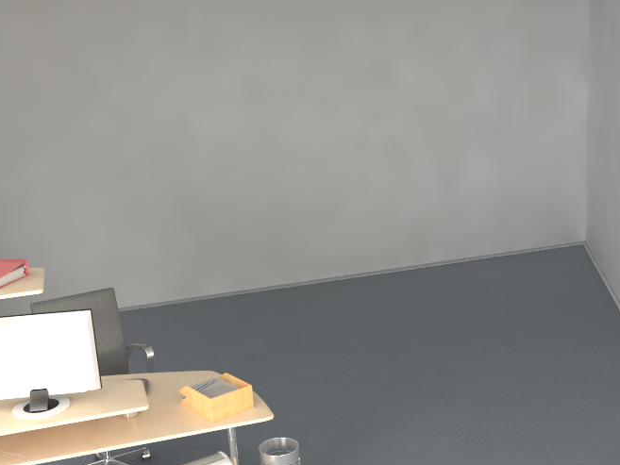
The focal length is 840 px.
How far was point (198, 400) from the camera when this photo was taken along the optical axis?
3.87m

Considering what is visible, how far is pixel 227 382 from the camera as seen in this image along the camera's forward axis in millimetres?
4067

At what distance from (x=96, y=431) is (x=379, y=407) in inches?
90.3

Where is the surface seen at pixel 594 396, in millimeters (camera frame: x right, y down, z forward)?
(1880, 1087, 5505)

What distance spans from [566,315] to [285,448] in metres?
3.60

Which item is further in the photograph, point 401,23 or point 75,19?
point 401,23

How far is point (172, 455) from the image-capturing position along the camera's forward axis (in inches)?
201

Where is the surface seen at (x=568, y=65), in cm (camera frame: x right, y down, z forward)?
(278, -179, 905)

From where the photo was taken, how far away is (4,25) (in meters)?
7.40

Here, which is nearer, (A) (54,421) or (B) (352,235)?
(A) (54,421)

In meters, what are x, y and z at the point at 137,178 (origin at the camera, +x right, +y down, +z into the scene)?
(-1.64, -0.51, 7.97)

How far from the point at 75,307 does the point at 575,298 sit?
4636mm

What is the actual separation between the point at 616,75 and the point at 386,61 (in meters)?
2.25

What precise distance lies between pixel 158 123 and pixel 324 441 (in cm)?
395

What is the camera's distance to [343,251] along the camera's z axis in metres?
8.71

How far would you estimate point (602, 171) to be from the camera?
8.18 m

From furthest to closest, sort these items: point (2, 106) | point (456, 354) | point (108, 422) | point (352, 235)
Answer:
point (352, 235) → point (2, 106) → point (456, 354) → point (108, 422)

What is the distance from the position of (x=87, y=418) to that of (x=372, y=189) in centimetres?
548

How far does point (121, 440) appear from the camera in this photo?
3.69m

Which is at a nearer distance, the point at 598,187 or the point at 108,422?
the point at 108,422

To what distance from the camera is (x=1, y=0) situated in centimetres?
736

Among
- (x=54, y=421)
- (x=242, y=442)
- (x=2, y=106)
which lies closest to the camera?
(x=54, y=421)

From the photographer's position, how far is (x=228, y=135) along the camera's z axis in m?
8.14
